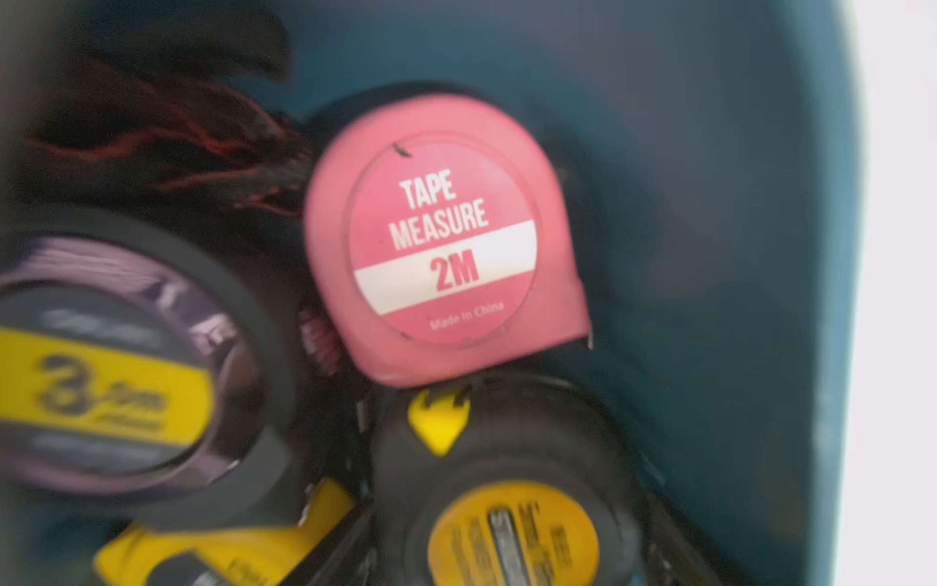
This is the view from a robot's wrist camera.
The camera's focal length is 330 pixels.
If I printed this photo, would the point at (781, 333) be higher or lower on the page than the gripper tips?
Higher

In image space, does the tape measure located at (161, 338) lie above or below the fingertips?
Above

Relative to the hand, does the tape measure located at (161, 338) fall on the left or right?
Left

